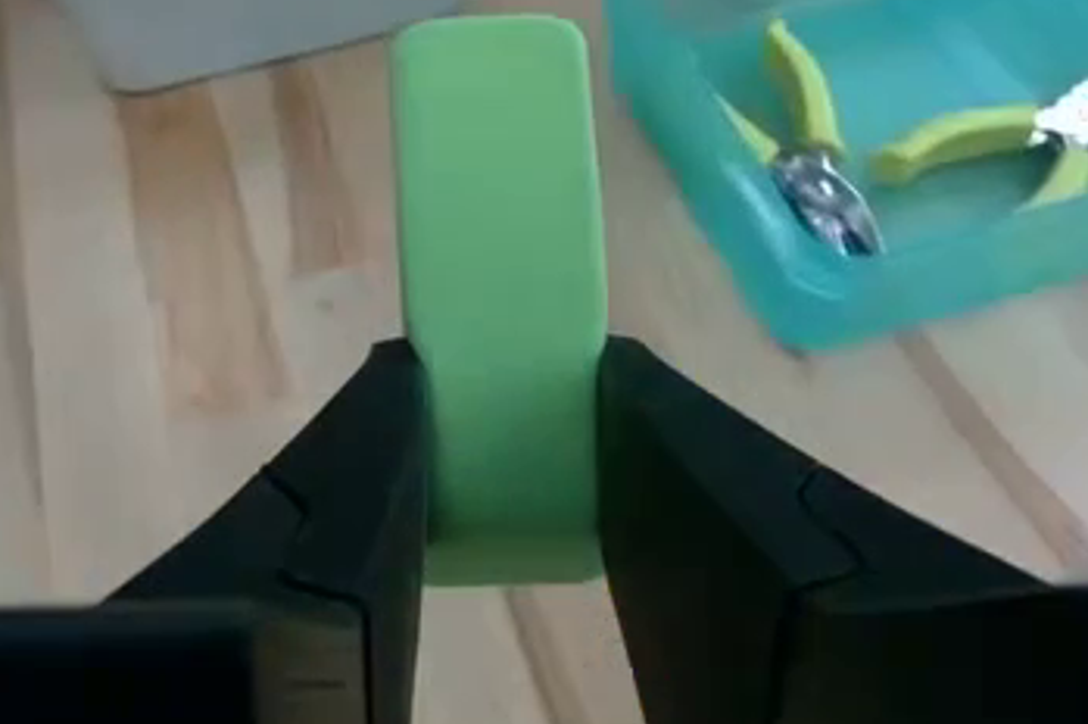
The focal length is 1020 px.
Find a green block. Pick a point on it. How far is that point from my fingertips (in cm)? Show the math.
Where the fingertips would meet: pixel (524, 398), depth ≈ 10.9 cm
Green block: pixel (491, 88), depth ≈ 10.7 cm
Forward = object depth - fingertip depth = 10.7 - 10.9 = -0.2 cm
Right of the fingertips ≈ -0.4 cm
Down from the fingertips ≈ -3.3 cm
Straight-line distance = √(forward² + right² + down²) = √((-0.2)² + (-0.4)² + (-3.3)²) = 3.3 cm
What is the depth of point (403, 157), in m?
0.107
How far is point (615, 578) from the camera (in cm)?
10.2
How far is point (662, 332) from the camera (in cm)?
36.4
